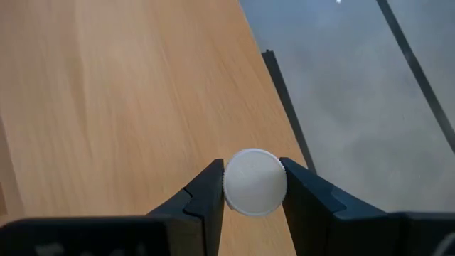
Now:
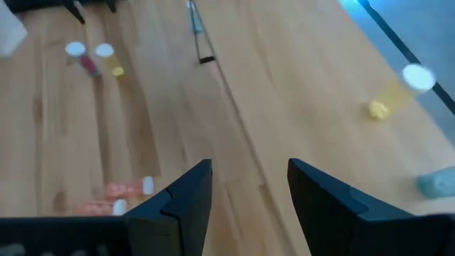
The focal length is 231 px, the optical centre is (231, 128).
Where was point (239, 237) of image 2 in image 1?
out of view
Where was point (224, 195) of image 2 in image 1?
hidden
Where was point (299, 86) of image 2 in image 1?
[131, 137]
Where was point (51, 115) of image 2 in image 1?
out of view
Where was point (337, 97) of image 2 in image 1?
[188, 155]
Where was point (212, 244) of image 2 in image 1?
out of view
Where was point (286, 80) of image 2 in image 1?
[111, 127]
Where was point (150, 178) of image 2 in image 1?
out of view
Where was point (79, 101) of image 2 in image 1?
out of view
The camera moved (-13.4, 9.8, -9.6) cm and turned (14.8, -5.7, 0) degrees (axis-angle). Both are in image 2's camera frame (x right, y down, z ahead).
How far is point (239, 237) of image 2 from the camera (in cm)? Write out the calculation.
In image 1: out of view, so can't triangulate
Depth by eye ≈ 32.7 cm
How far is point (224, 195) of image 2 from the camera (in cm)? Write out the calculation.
In image 1: hidden, so can't triangulate
Depth by eye ≈ 35.1 cm
